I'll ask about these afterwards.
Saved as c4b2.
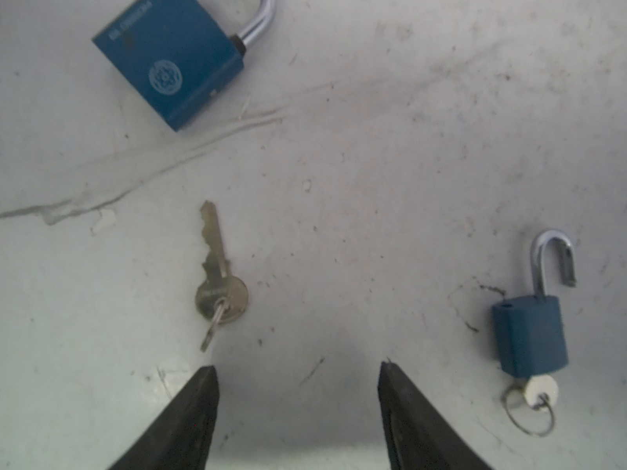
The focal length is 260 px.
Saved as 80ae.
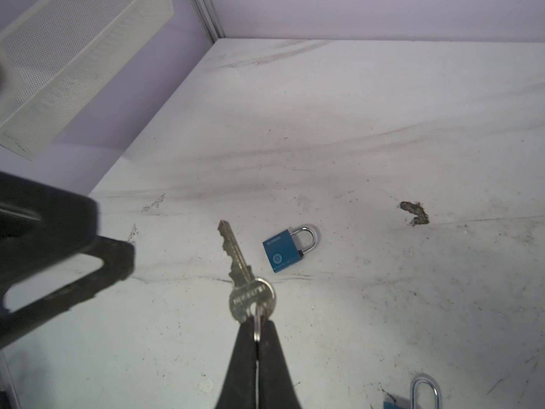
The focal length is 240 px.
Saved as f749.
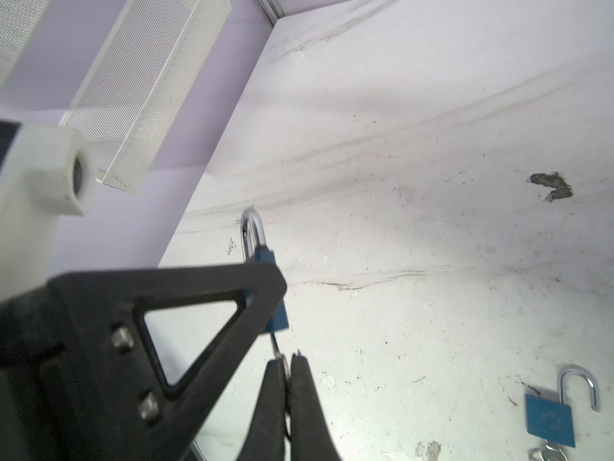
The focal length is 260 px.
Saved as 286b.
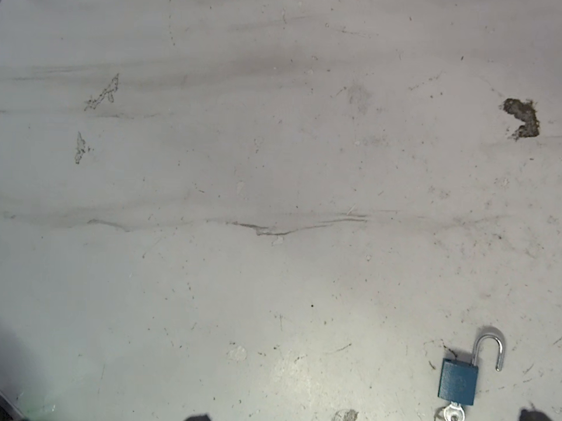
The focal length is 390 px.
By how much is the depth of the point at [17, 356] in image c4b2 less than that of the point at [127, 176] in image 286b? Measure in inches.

12.2 in.

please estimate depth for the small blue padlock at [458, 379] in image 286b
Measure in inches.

9.9 in.

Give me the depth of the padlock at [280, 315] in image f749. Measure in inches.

4.6 in.

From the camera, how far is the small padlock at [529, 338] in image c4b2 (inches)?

4.2 in.

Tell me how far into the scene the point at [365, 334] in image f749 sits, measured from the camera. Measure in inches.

11.4 in.

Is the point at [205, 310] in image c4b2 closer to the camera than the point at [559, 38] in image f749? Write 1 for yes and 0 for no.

1

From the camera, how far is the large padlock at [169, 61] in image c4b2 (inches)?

3.3 in.

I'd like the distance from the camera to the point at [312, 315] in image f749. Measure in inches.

12.8 in.

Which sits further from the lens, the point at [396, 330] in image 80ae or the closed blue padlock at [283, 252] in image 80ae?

The closed blue padlock at [283, 252] in image 80ae.

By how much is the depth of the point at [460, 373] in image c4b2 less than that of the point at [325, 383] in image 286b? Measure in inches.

7.5 in.

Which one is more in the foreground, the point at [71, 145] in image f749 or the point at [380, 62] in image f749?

The point at [71, 145] in image f749.

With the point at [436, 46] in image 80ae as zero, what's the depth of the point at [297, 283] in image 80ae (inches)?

-3.9 in.

